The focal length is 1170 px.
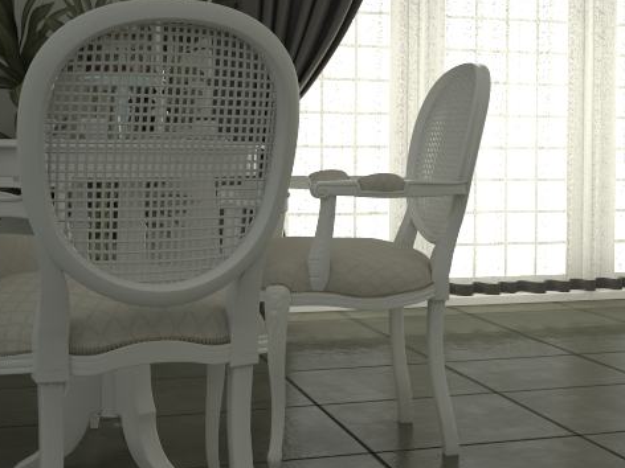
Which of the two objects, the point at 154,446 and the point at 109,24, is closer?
the point at 109,24

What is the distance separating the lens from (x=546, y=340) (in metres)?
4.95

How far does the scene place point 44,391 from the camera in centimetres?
207

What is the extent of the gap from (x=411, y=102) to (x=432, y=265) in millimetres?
2664

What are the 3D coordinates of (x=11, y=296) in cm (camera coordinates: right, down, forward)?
(-55, 11, 225)

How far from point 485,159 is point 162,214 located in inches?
64.2

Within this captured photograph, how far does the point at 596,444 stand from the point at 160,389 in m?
1.55

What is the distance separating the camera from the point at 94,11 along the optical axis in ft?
6.27

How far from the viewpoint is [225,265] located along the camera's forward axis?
6.95 ft

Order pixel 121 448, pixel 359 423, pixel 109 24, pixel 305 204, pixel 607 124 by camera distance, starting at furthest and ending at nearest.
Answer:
pixel 607 124 → pixel 305 204 → pixel 359 423 → pixel 121 448 → pixel 109 24

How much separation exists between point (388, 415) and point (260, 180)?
162 cm

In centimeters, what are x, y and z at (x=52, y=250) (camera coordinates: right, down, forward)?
(-43, 3, 200)

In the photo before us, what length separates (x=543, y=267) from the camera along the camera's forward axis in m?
5.77

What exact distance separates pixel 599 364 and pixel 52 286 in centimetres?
284

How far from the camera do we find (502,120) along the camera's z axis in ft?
18.6

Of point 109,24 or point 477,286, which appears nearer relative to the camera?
point 109,24

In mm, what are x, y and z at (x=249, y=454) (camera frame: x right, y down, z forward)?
(-114, 409, 2224)

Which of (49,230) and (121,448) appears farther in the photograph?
(121,448)

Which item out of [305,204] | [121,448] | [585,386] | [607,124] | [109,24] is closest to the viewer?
[109,24]

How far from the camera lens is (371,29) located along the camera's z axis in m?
5.51

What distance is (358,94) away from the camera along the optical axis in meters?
5.59

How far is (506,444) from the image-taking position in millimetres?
3213

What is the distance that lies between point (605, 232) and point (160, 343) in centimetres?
423
